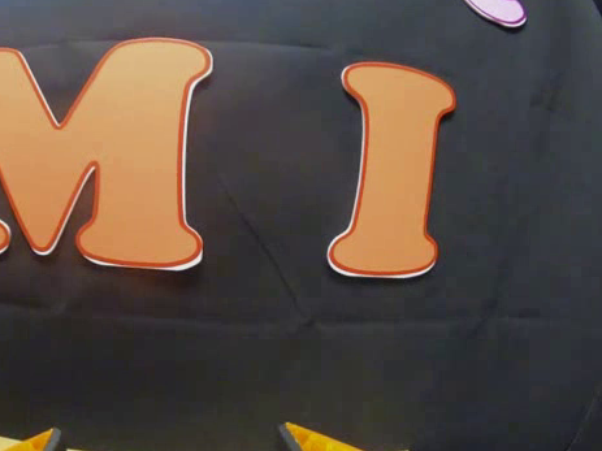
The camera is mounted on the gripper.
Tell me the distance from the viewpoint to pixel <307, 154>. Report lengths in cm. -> 48.2 centimetres.
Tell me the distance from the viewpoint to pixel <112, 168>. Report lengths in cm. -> 42.4 centimetres.
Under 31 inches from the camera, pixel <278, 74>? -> Yes.
